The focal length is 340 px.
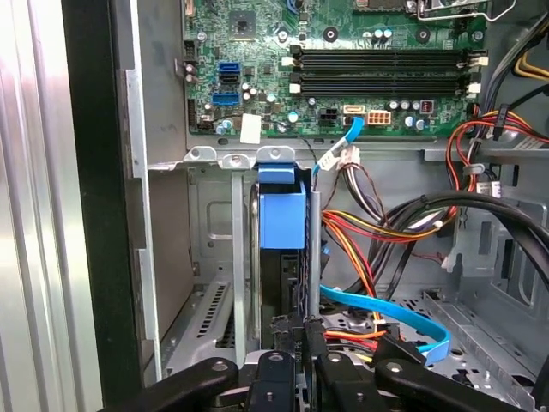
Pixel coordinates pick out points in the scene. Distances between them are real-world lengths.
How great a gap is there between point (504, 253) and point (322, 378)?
28.8cm

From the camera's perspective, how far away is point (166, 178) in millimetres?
252

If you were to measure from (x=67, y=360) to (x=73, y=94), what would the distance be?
1.079ft

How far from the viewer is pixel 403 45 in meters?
0.28

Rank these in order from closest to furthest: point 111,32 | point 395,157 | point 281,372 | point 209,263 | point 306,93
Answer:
point 281,372 < point 111,32 < point 306,93 < point 395,157 < point 209,263

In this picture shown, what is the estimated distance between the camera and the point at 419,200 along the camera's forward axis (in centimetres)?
25.9

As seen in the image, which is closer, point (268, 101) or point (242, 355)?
point (242, 355)

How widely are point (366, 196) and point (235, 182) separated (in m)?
0.16

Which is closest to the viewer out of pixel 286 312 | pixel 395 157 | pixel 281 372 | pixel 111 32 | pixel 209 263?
pixel 281 372

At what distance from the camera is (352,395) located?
0.09 m

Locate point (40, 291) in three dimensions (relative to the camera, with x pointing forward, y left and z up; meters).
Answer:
(0.341, 0.237, -0.082)

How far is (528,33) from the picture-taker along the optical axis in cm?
26.6

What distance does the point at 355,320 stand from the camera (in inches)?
10.98

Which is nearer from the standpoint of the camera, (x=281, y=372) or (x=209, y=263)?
(x=281, y=372)

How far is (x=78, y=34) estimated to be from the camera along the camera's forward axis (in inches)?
5.19

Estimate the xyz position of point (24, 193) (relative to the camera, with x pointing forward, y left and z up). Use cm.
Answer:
(32.4, 24.1, 1.6)

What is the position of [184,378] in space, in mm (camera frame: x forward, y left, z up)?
(98, 26, -49)

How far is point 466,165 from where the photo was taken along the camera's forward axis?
0.904 feet

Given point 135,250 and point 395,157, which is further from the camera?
point 395,157

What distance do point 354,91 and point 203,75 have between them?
0.13 meters

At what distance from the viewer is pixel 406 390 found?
9.7cm

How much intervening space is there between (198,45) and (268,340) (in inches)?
9.33

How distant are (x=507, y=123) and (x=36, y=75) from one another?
40.0 cm
